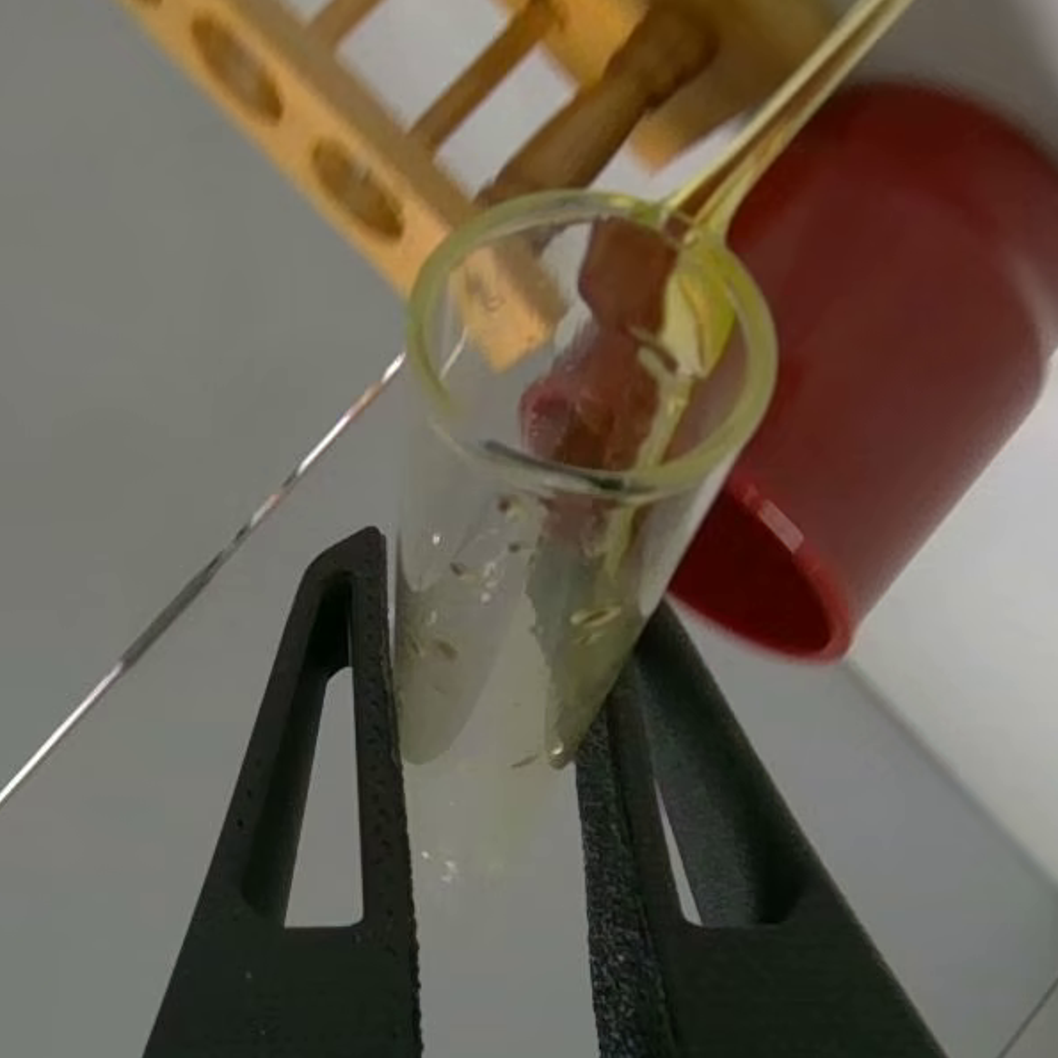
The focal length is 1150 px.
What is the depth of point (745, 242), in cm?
22.2
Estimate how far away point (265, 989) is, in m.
0.078
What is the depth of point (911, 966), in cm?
51.5
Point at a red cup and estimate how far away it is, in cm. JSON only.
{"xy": [918, 242], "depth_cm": 21.0}
